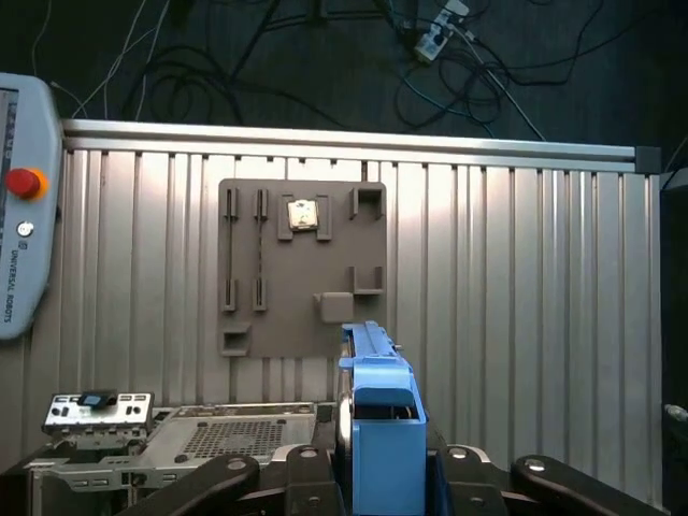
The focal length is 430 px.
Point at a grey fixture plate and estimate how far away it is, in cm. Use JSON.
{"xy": [303, 268], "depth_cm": 52.7}
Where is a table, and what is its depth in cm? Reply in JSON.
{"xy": [517, 268], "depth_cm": 56.7}
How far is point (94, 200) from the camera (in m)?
0.512
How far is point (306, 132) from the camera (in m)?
0.543
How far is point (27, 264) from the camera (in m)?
0.468
